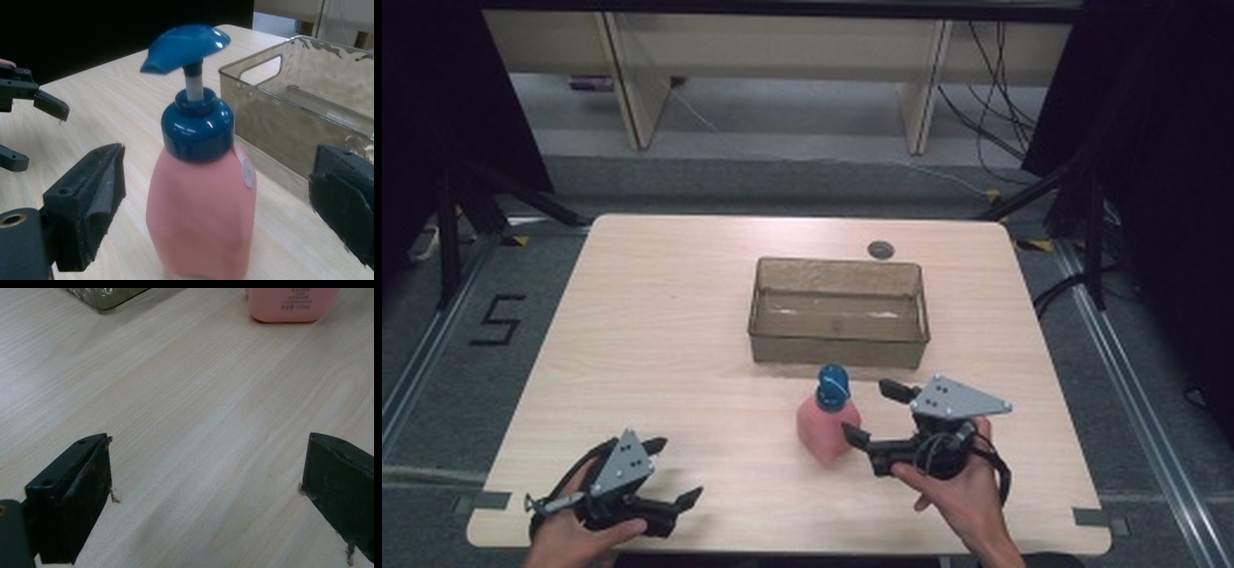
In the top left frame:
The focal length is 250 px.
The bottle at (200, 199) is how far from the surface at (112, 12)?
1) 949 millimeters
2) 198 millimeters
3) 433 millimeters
1
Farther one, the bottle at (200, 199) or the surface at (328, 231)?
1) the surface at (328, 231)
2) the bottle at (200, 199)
1
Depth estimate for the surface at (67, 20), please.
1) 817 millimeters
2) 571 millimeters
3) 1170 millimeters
1
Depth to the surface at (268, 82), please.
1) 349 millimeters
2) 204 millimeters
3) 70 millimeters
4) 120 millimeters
1
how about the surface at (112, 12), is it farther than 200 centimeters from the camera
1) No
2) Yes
1
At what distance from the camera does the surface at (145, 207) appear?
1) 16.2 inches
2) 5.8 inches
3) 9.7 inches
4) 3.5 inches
3
